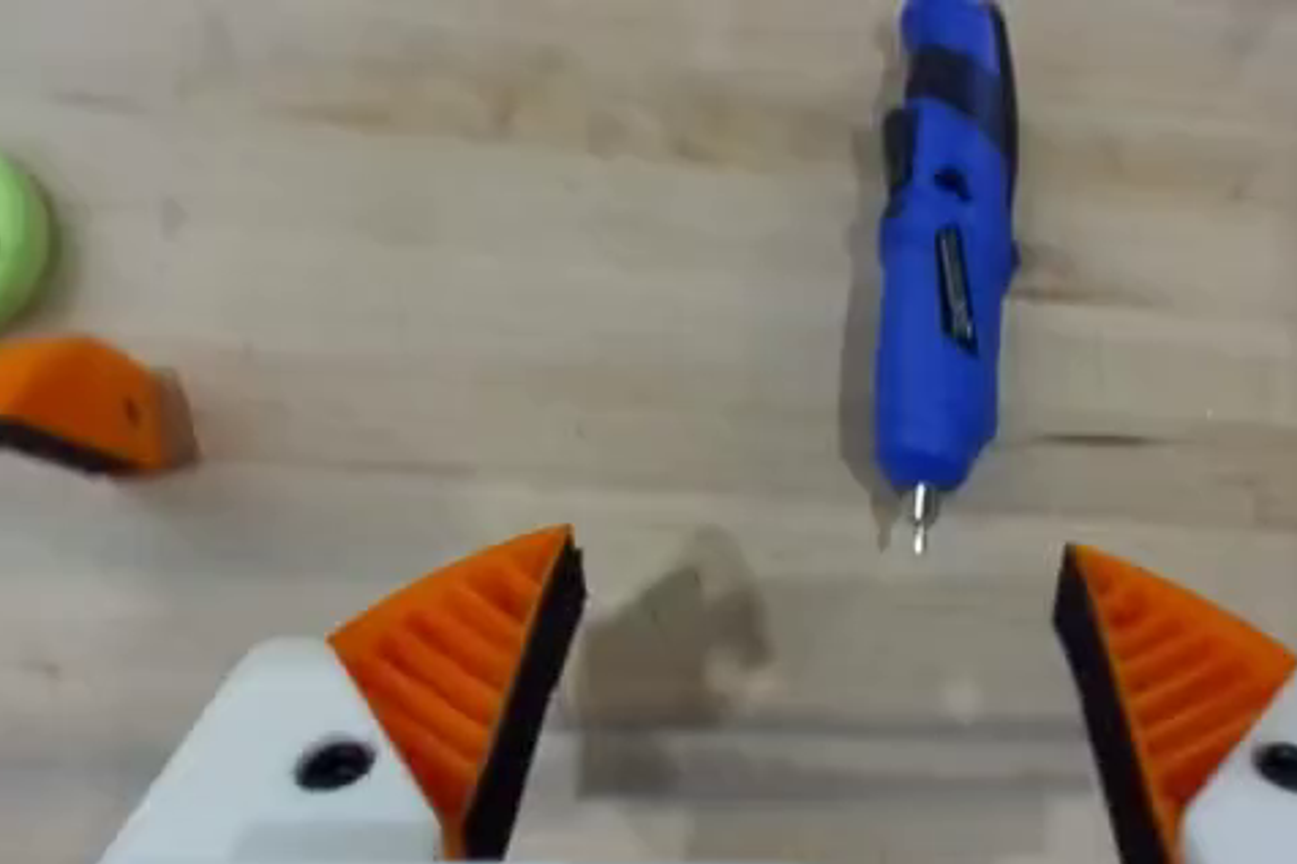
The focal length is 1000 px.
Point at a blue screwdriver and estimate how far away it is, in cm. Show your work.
Pixel: (949, 249)
Edge pixels: (884, 274), (1009, 278)
Apparent span = √((1009 − 884)² + (278 − 274)²) = 125 px
Actual span ≈ 4.8 cm
Distance from the camera = focal length × actual span ÷ apparent span = 1000 × 4.8 ÷ 125 = 38.4 cm
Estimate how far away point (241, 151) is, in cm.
37.8
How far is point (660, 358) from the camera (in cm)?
38.8
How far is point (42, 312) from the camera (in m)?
0.357
